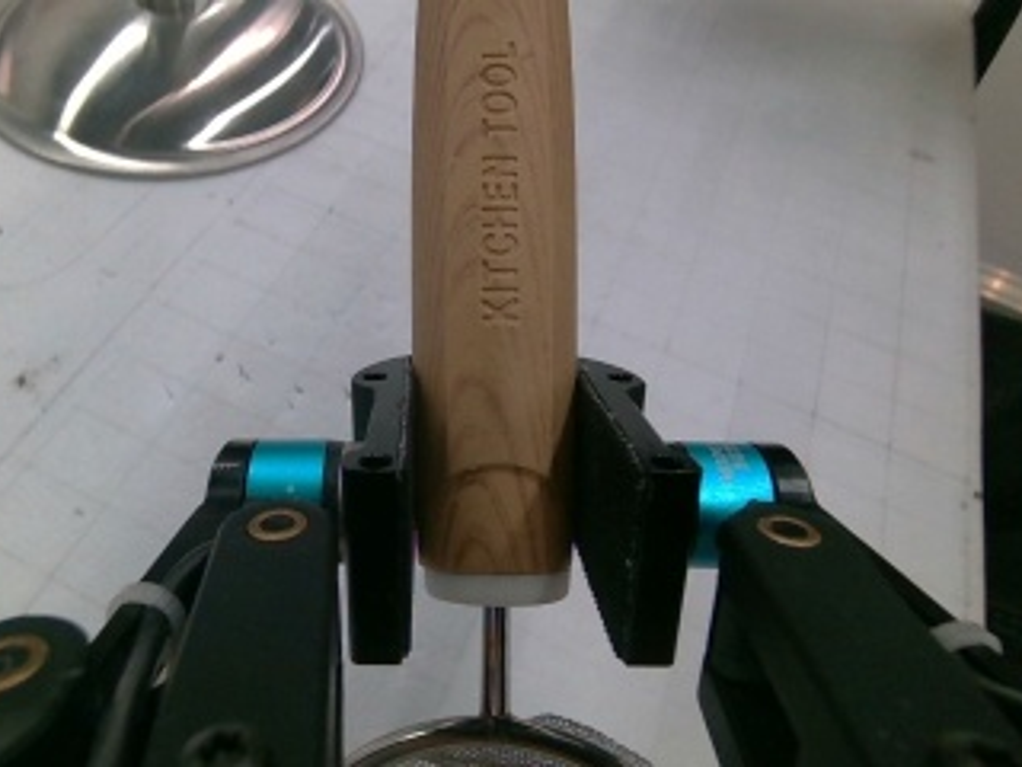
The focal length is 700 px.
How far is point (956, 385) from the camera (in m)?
0.226
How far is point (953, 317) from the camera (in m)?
0.243
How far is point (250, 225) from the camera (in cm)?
22.8
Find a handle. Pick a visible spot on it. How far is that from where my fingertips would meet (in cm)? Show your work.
Where the fingertips would meet: at (484, 429), depth ≈ 11.4 cm
Handle: at (493, 215), depth ≈ 9.3 cm
Forward = object depth − fingertip depth = 9.3 − 11.4 = -2.1 cm
Right of the fingertips ≈ 0.0 cm
Down from the fingertips ≈ -3.0 cm
Straight-line distance = √(forward² + right² + down²) = √((-2.1)² + 0.0² + (-3.0)²) = 3.7 cm
